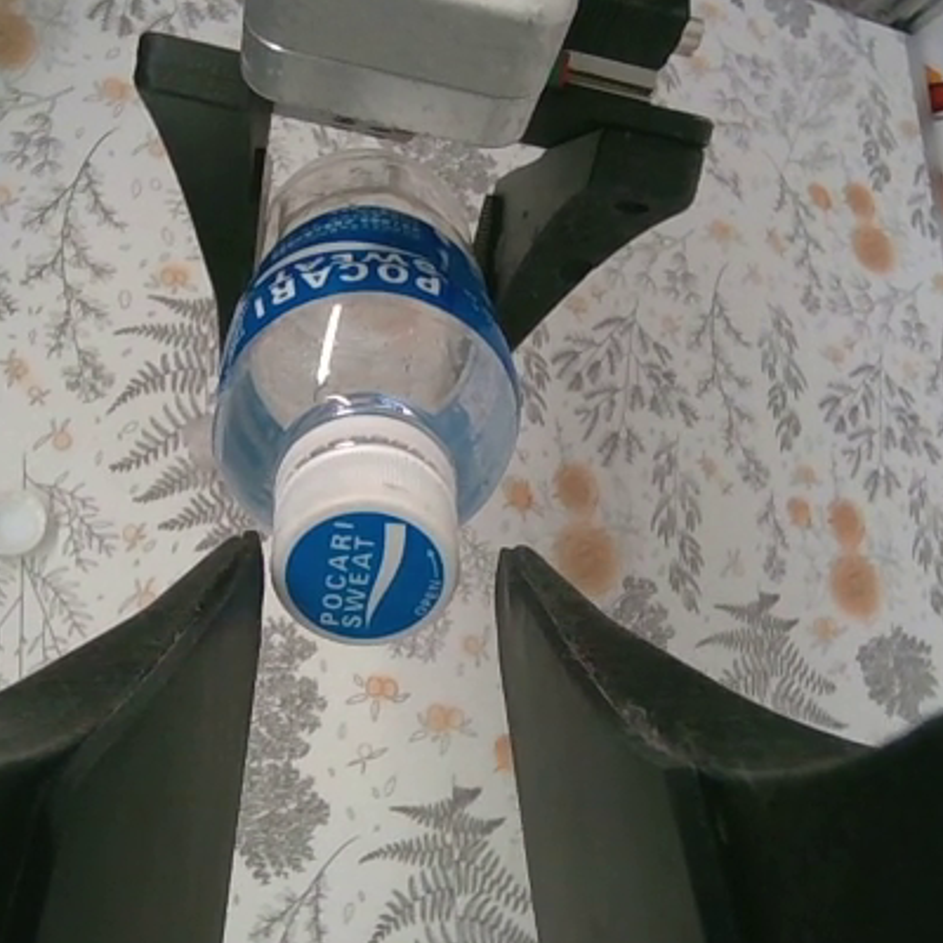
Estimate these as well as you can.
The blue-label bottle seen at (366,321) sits 1.7 in from the gripper's fingertips.
